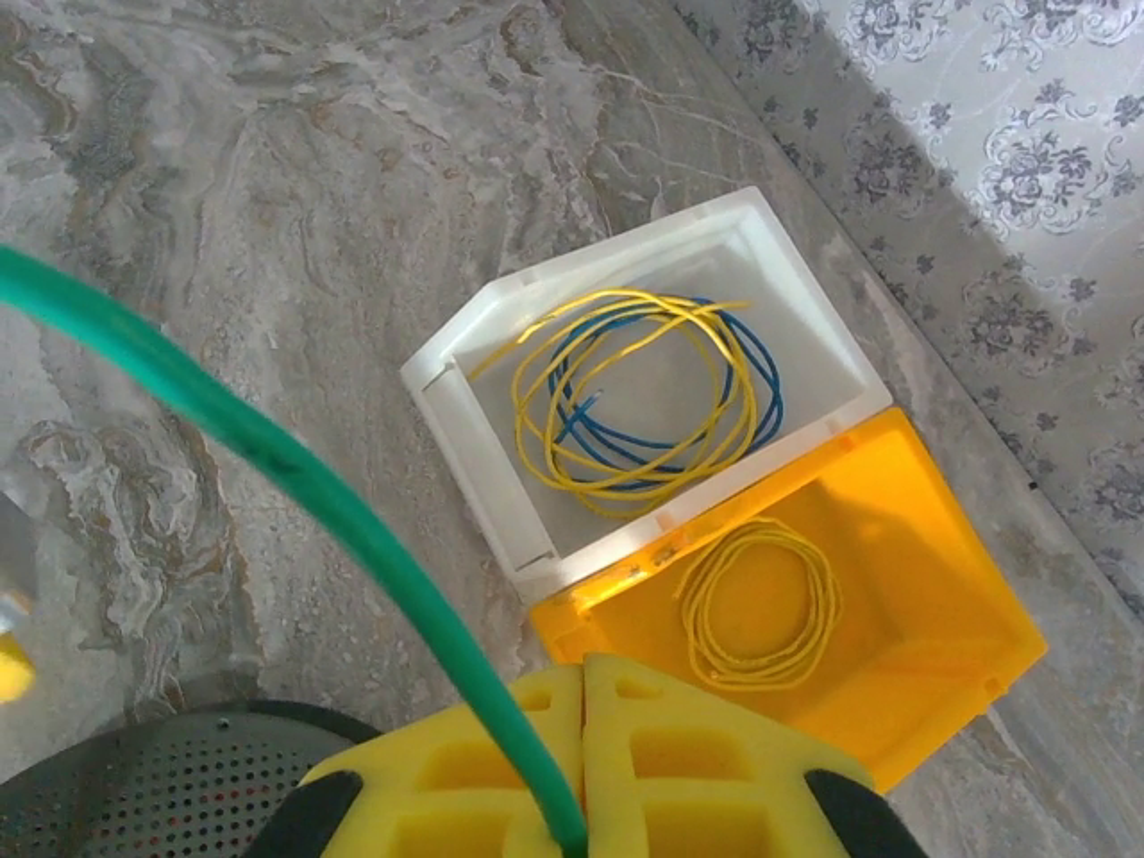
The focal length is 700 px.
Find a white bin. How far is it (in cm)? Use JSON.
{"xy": [724, 249], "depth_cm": 33.9}
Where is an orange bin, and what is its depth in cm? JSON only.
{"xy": [935, 635], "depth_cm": 33.4}
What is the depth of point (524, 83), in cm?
41.5
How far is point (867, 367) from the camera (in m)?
0.31
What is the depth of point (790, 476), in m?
0.29
